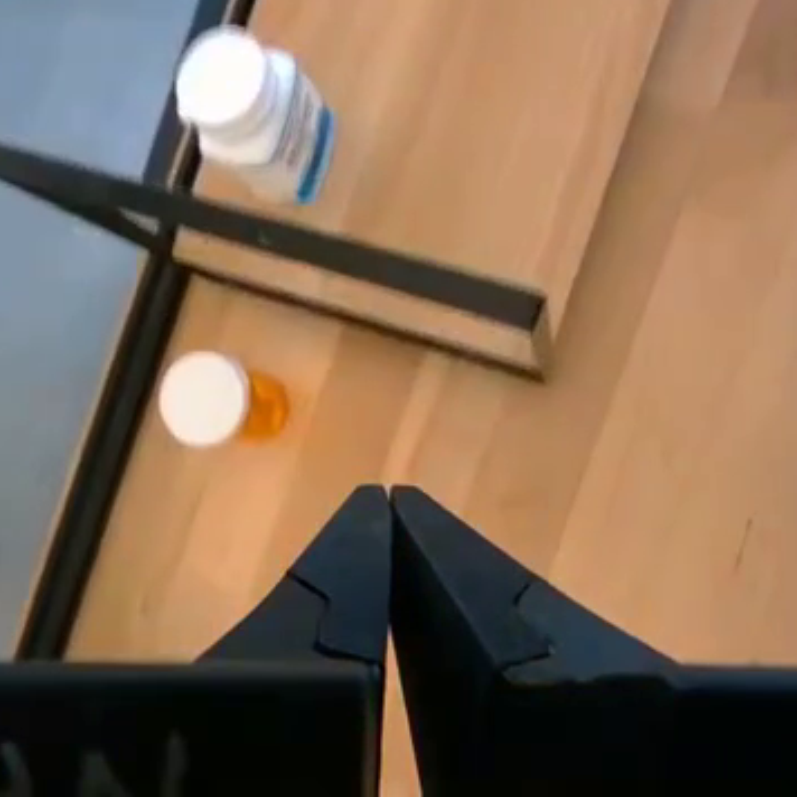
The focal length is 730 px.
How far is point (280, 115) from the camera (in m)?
0.291
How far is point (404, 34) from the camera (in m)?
0.352
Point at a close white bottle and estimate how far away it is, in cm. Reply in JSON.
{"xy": [258, 115], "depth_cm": 28.0}
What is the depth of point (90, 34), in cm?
143.6
